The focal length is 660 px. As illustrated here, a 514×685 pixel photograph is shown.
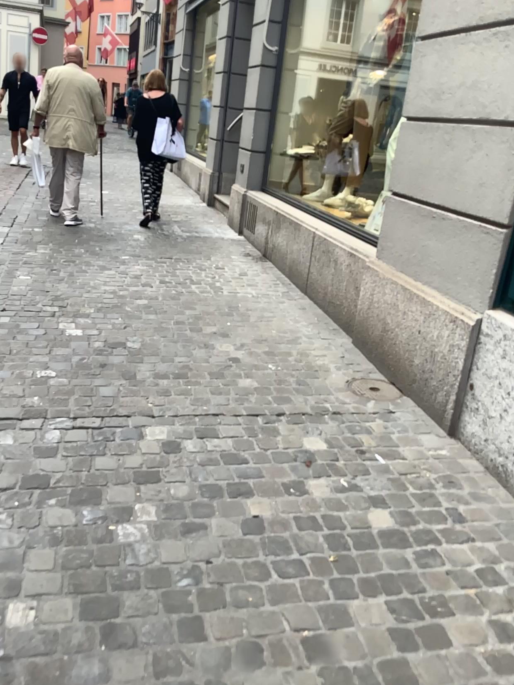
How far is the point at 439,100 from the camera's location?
3228mm

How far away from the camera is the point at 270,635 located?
179cm

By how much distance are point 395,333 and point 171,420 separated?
1.35 m

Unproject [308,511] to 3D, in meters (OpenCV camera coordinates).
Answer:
(0.18, 0.59, 2.34)

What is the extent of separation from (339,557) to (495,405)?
102 cm

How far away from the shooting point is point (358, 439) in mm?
2887

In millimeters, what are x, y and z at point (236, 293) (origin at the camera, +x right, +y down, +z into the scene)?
(-149, -360, 4816)

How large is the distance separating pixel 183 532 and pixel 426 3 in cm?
289

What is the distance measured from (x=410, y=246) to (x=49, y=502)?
87.6 inches

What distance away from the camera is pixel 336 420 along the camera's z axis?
120 inches

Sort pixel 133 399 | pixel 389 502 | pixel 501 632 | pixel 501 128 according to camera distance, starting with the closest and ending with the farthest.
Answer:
pixel 501 632 < pixel 389 502 < pixel 501 128 < pixel 133 399

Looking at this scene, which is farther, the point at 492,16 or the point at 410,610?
the point at 492,16

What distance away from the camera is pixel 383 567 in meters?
2.10

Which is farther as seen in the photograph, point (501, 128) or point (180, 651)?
point (501, 128)

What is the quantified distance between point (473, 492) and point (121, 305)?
2.54 m

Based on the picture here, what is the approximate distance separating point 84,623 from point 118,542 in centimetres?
34

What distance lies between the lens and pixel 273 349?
3848mm

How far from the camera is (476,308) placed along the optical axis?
9.44 ft

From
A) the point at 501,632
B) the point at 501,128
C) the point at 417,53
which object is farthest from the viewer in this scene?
the point at 417,53

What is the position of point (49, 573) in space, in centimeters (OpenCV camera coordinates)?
(-59, 66, 191)

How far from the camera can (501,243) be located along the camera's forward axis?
2741 millimetres

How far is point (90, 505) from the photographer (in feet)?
7.35

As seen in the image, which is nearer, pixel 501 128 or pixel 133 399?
pixel 501 128
